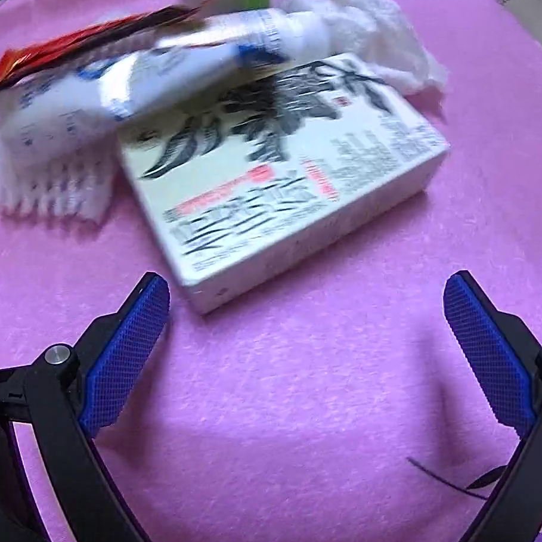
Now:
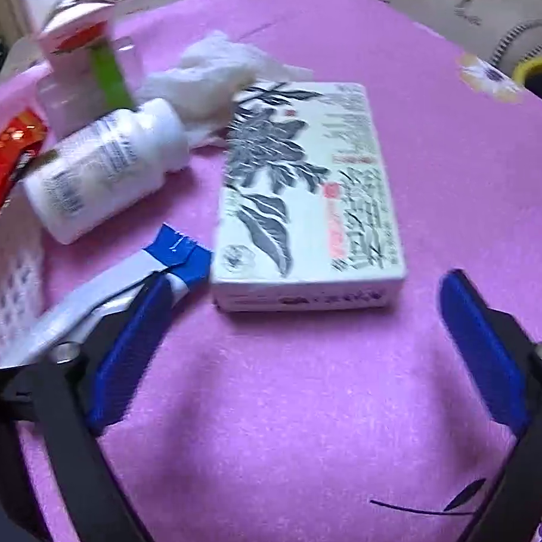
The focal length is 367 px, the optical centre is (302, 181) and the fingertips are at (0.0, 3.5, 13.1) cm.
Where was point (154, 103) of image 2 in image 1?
[308, 14]
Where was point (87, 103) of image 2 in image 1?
[221, 0]
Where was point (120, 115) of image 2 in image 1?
[273, 13]
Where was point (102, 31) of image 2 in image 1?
out of view
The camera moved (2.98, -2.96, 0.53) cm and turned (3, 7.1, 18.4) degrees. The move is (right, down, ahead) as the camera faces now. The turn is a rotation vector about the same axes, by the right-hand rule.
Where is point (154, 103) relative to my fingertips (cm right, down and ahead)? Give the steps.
Match in image 1: (308, 14)
Lens distortion: too large to triangulate
Depth ≈ 16.2 cm
Right of the camera ≈ -7.0 cm
Down from the camera ≈ -3.7 cm
From the fingertips = (right, down, depth) - fingertips = (-7.0, -3.7, 16.2) - (0.0, 3.5, 13.1) = (-7.0, -7.2, 3.1) cm
Between the fingers? no
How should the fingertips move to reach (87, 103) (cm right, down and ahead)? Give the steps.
Match in image 1: (221, 0)
Lens distortion: too large to triangulate
Depth ≈ 19.8 cm
Right of the camera ≈ -13.4 cm
Down from the camera ≈ -4.9 cm
From the fingertips = (right, down, depth) - fingertips = (-13.4, -4.9, 19.8) - (0.0, 3.5, 13.1) = (-13.4, -8.4, 6.7) cm
Between the fingers? no
